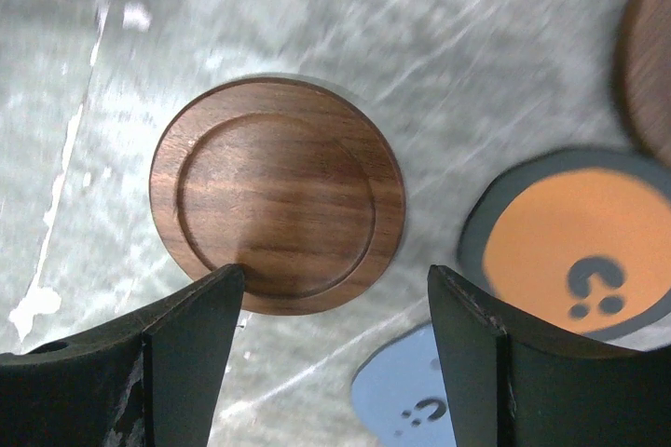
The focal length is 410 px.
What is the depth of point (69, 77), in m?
0.131
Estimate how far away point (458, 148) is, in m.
0.137
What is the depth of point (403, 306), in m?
0.165
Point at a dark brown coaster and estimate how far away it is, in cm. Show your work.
Location: (278, 197)
Edges: (167, 129), (390, 260)
Size in the image = sqrt((390 - 167)^2 + (260 - 129)^2) = 259 px
Physical size: about 9.0 cm
Depth = focal length * physical size / size in the image = 410 * 9.0 / 259 = 14.2 cm
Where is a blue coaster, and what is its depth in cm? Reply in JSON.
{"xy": [399, 396], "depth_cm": 18.5}
